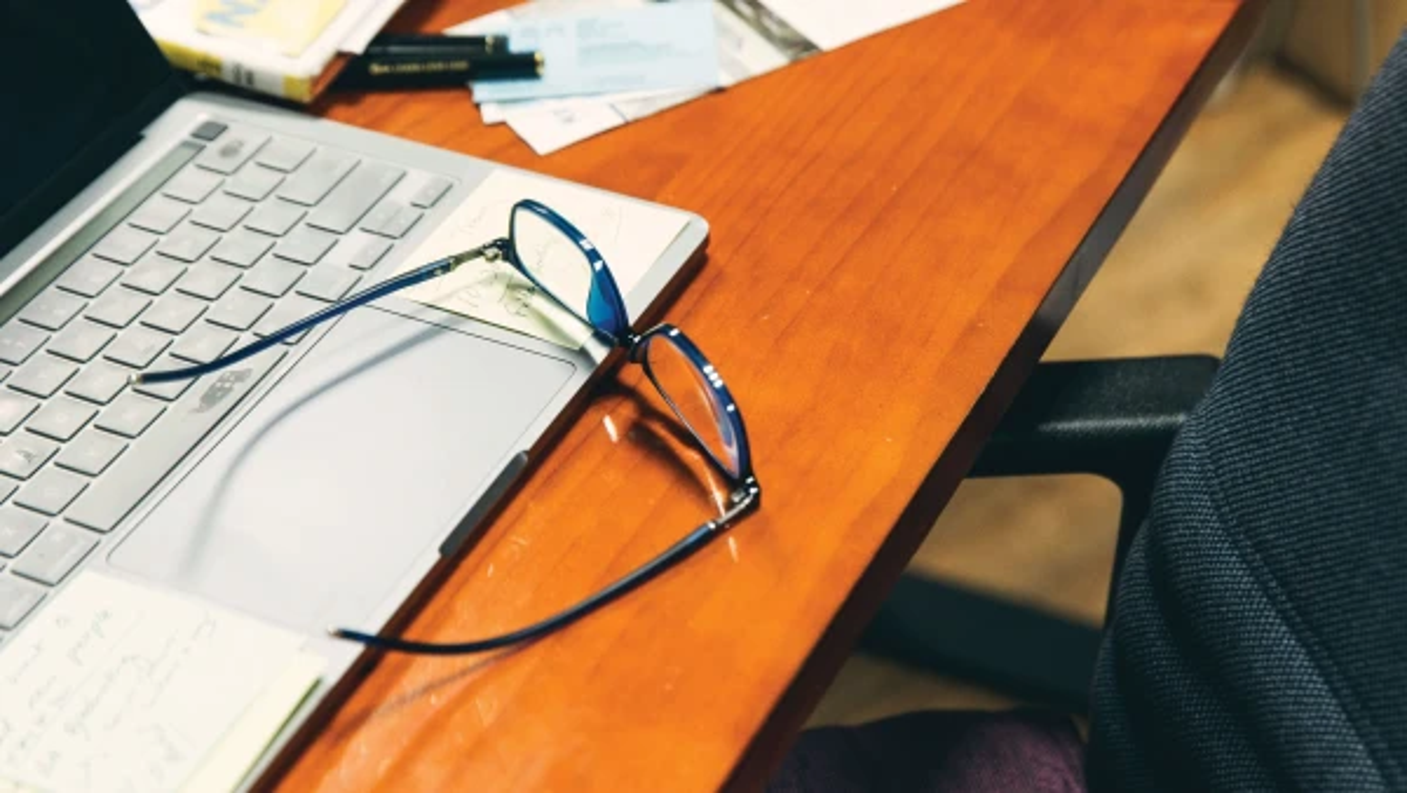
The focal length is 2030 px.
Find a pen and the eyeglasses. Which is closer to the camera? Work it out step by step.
Pen: pixel (437, 71), depth: about 88.0 cm
Eyeglasses: pixel (610, 322), depth: about 75.1 cm
Comparison: 75.1 < 88.0
Answer: eyeglasses
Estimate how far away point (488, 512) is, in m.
0.72
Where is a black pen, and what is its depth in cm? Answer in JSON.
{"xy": [432, 43], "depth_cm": 88.5}
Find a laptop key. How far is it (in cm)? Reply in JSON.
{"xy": [167, 444], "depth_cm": 73.7}
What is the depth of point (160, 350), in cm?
76.8
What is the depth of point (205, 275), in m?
0.79
